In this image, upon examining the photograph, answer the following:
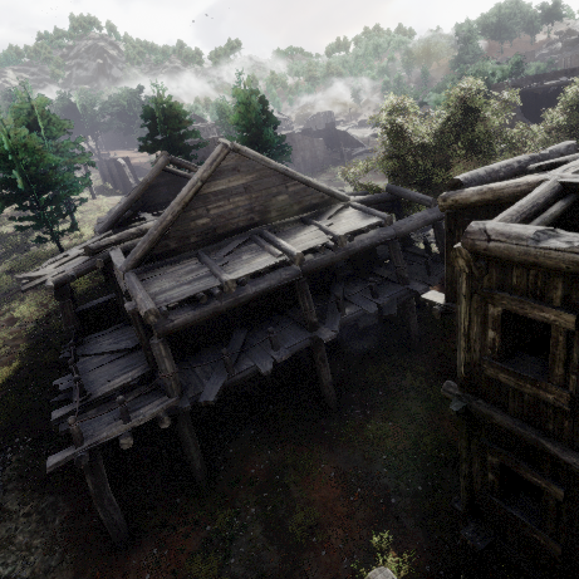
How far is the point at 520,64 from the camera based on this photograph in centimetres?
3287

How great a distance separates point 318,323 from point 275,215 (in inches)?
168

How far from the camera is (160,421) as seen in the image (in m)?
11.0

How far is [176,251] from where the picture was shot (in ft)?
43.5

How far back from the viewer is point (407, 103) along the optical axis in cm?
1732

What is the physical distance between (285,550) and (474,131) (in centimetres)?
1668

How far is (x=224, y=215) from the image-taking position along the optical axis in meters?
13.6

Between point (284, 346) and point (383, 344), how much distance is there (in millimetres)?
5292

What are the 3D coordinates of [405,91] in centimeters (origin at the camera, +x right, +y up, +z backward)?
(1756, 3017, -5810)

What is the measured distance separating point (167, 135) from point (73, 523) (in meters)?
32.3

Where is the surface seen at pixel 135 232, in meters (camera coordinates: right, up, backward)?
(-6.63, 2.49, -17.71)

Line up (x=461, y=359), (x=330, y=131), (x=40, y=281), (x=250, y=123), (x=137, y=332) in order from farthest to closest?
(x=330, y=131), (x=250, y=123), (x=40, y=281), (x=137, y=332), (x=461, y=359)

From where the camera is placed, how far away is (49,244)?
3448 cm

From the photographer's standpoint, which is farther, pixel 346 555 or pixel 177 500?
pixel 177 500

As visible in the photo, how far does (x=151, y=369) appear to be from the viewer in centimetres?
1298

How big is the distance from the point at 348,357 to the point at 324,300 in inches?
105

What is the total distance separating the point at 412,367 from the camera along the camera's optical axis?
49.5 feet

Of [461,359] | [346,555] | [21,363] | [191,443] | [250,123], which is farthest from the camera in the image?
[250,123]

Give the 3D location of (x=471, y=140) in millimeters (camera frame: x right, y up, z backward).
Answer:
(8630, 7091, -18071)

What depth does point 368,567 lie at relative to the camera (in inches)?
401

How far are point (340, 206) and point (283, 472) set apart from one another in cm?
930

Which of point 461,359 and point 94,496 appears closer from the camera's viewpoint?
point 461,359

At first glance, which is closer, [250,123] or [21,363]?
[21,363]
